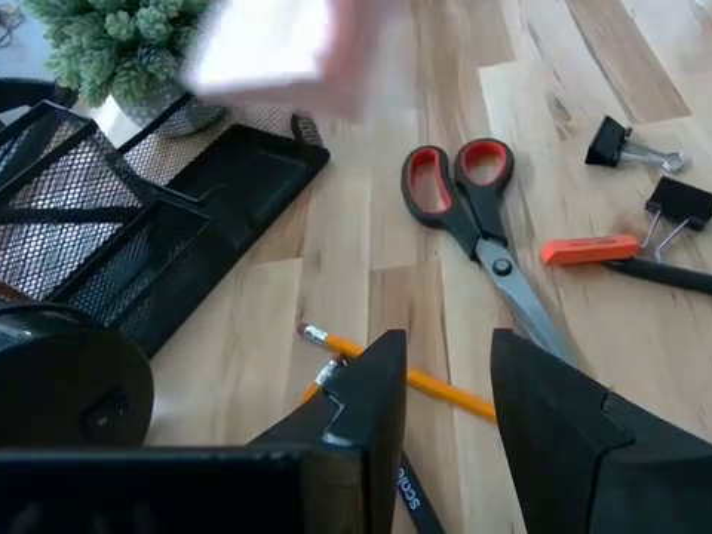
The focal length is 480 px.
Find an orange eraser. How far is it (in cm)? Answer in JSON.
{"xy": [616, 246], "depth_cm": 25.2}
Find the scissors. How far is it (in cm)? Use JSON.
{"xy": [478, 232], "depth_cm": 28.0}
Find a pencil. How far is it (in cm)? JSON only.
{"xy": [432, 386], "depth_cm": 23.7}
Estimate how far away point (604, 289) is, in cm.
25.6
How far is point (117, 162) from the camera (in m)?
0.289
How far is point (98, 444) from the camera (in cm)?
21.6
